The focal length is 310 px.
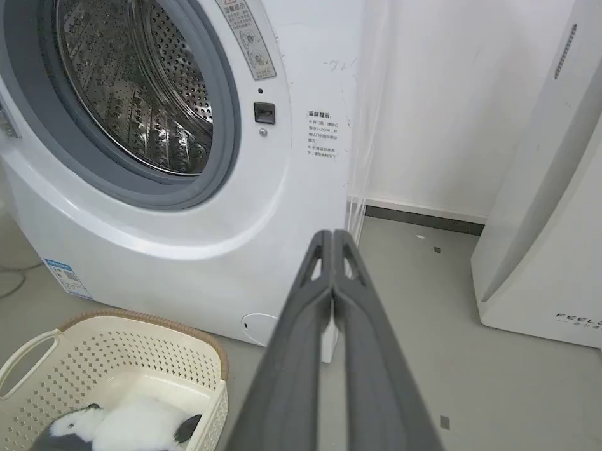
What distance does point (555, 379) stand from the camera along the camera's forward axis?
56.0 cm

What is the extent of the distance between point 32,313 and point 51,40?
0.594 meters

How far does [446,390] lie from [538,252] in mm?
302

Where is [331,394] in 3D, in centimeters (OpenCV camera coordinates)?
(5.5, 30.1, 55.4)

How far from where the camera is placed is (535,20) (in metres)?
0.580

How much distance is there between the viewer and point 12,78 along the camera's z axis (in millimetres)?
419

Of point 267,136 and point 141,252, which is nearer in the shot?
point 267,136

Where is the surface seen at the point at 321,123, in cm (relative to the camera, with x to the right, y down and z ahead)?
(2.0, -10.0, 30.4)

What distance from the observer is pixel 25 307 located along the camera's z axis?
2.453 feet

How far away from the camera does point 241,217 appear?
1.448ft

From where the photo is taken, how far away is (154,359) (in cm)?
58.4

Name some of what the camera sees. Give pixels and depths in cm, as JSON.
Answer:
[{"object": "basket", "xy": [106, 326], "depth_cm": 55.2}]

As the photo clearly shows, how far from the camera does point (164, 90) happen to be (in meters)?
0.710

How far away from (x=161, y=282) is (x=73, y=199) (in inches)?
7.74

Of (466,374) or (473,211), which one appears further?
(473,211)

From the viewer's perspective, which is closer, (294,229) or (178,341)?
(294,229)

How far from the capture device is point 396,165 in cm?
85.4

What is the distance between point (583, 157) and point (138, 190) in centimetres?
64.3
